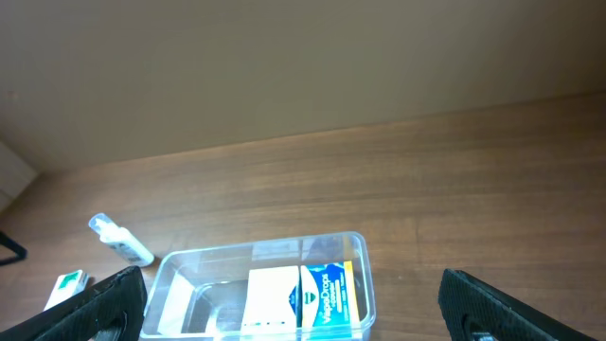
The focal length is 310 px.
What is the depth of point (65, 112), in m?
0.79
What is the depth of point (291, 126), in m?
0.78
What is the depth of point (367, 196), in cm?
60.0
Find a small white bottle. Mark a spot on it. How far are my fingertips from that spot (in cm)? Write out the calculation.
Where the fingertips would meet: pixel (299, 282), depth: about 9.5 cm
Small white bottle: pixel (116, 237), depth: about 54.8 cm
Ahead = object depth - fingertip depth = 54.8 - 9.5 = 45.3 cm
Right of the fingertips: about -32.9 cm
Down from the fingertips: about 8.7 cm
Total distance = sqrt(ahead^2 + right^2 + down^2) = sqrt(45.3^2 + (-32.9)^2 + 8.7^2) = 56.7 cm
